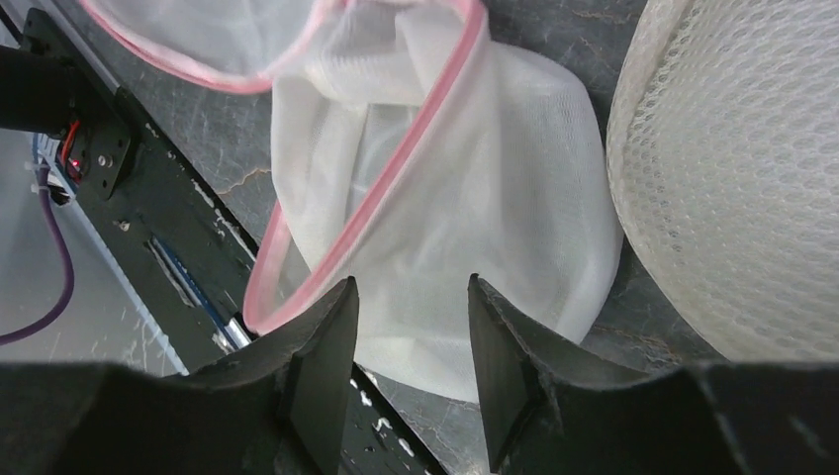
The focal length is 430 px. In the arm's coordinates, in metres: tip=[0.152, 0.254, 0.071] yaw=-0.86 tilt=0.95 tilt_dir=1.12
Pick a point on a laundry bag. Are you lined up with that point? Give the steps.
Laundry bag: at (438, 162)
Where the gripper would land if lowered vertically: (461, 273)
Offset right in the image ~ -0.006 m
Offset up in the image ~ 0.047 m
Image right, in the arm's axes = (cos(yaw), sin(yaw)) = (cos(-0.86), sin(-0.86)) = (0.652, -0.758)
Image up, in the arm's axes = (-sin(yaw), cos(yaw)) = (0.758, 0.652)
Move = offset right * image right + offset up * image up = -0.006 * (0.652, -0.758) + 0.047 * (0.758, 0.652) = (0.032, 0.035) m
New position = tip + move = (0.152, 0.254) + (0.032, 0.035) = (0.184, 0.289) m
Length of the move = sqrt(0.032**2 + 0.035**2) = 0.047 m
Lined up (within 0.02 m)? 0.047 >= 0.02, so no
